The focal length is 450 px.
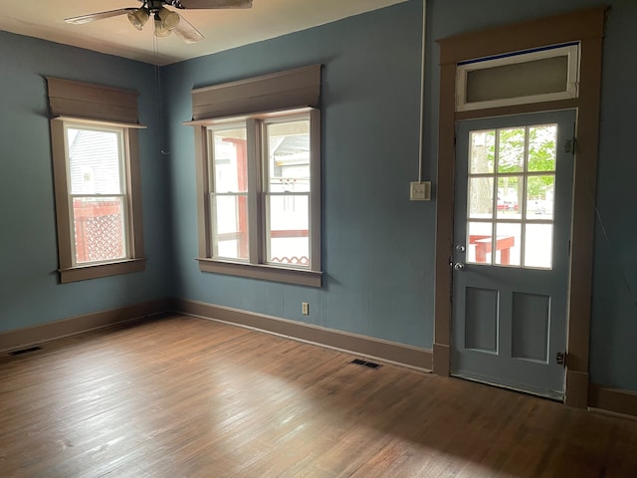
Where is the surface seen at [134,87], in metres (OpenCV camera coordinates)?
(-2.04, -1.69, 4.97)

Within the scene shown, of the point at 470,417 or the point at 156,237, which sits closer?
the point at 470,417

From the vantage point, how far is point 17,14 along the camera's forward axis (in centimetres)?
360

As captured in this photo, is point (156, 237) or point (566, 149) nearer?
point (566, 149)

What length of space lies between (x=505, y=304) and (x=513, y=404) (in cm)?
67

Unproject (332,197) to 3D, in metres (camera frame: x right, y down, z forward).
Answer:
(0.13, -0.37, 4.00)

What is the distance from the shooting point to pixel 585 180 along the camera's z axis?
2830 mm

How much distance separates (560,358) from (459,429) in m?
0.90

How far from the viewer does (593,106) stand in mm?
2779

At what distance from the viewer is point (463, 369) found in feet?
11.1

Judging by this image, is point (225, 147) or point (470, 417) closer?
point (470, 417)

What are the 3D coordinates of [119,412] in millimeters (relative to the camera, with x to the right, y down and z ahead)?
(-1290, 1128, 2902)

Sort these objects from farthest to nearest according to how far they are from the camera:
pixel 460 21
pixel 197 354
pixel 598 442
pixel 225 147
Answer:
pixel 225 147
pixel 197 354
pixel 460 21
pixel 598 442

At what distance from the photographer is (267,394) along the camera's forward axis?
3.15 metres

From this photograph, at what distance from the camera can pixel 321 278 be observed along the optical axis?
4125 mm

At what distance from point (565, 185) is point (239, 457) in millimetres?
2589

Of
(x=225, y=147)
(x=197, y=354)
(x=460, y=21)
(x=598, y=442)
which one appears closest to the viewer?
(x=598, y=442)

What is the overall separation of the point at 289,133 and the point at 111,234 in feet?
7.50

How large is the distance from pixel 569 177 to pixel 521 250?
566 millimetres

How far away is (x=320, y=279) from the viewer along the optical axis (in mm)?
4121

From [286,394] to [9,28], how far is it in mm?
3911

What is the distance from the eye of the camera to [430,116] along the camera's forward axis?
3.39 meters

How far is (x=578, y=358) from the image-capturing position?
2.92 metres
